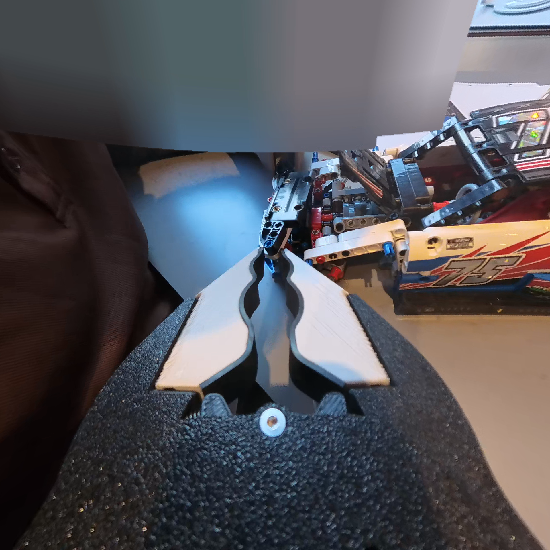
Question: I want the one farther from the camera, the spot at [476, 126] or the spot at [132, 259].
Answer: The spot at [132, 259]

Question: how far away is the spot at [203, 306] from the camera in this shot
Answer: ~9.1 cm

Question: Need depth of the spot at [227, 363] from the camera.
Answer: ~6.9 cm

Question: What distance is the spot at [210, 194] from the camera at?
Answer: ~27.5 cm

Question: Estimate the camera's range to the spot at [276, 261].
Answer: ~16.7 cm

Question: depth of the spot at [21, 161]
Answer: ~13.5 cm

